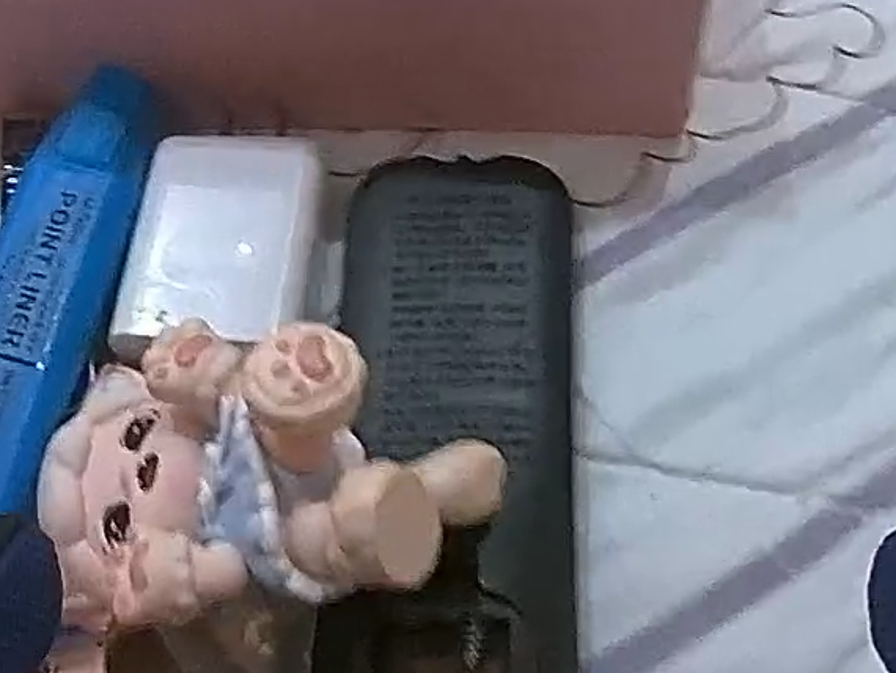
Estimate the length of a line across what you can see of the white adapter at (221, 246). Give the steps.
Actual size ≈ 3.9 cm
Edges: (129, 246), (324, 246)
Size in the image = 324 − 129 = 195 px
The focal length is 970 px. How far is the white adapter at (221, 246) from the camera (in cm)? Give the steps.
Depth = focal length × actual size ÷ size in the image = 970 × 3.9 ÷ 195 = 19.4 cm
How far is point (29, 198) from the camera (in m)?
0.180
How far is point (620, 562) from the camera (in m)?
0.161
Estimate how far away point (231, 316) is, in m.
0.174
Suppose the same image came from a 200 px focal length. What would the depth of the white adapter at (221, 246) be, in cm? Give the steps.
Depth = focal length × actual size ÷ size in the image = 200 × 3.9 ÷ 195 = 4.0 cm
